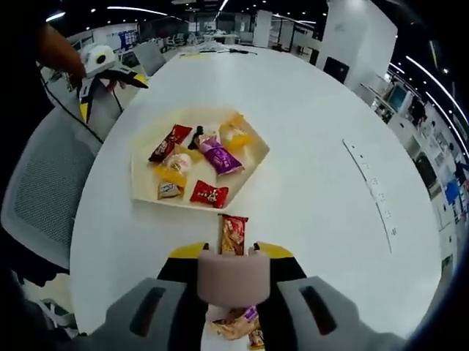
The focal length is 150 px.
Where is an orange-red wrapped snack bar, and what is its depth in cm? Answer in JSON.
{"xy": [234, 232], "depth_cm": 17.6}
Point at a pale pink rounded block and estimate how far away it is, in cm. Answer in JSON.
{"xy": [232, 282], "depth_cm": 5.2}
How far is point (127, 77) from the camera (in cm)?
24.9
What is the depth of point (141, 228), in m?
0.172
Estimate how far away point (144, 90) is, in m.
0.418
